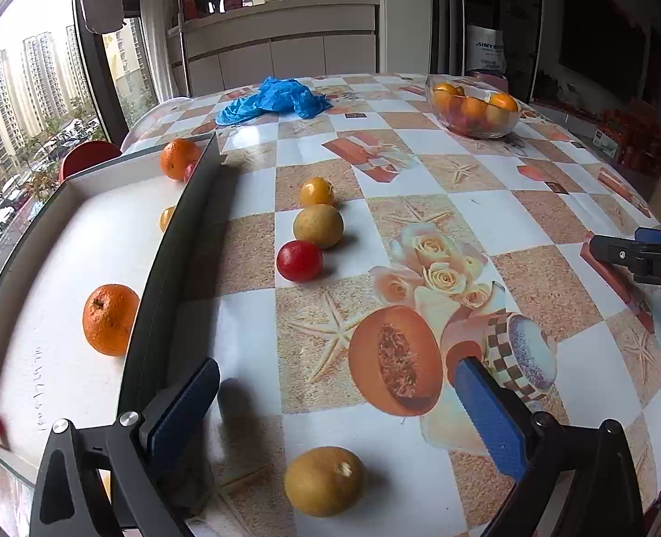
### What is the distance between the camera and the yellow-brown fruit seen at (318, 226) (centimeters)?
14.8 centimeters or so.

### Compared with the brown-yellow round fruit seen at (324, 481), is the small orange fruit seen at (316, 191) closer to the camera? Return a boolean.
false

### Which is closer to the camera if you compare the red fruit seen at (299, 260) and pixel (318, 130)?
The red fruit seen at (299, 260) is nearer.

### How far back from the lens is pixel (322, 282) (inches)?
I'd say 5.8 inches.

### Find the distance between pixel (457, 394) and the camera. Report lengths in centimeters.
Roughly 10.2 centimeters.

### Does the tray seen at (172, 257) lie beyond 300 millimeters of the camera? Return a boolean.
false

